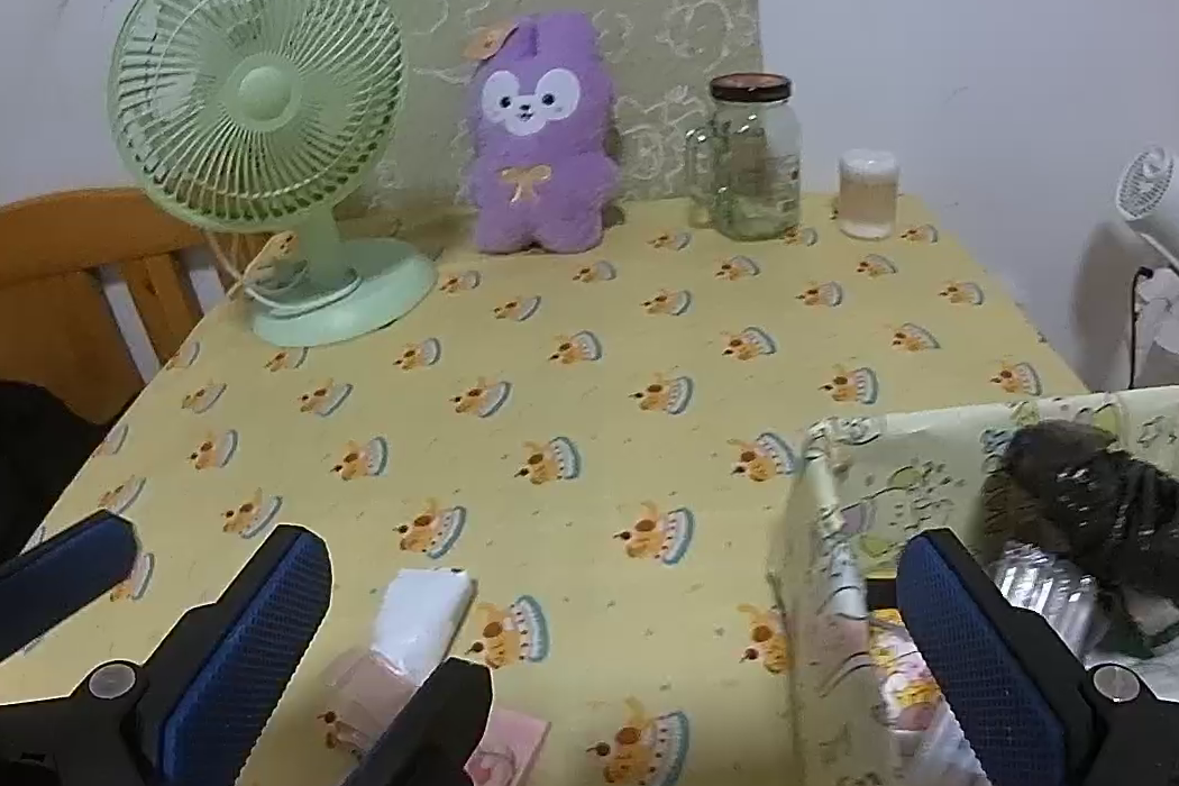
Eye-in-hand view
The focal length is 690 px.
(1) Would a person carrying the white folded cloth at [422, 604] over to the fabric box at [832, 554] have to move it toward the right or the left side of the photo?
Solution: right
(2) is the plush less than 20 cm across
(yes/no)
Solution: yes
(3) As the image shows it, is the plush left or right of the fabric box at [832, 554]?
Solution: left
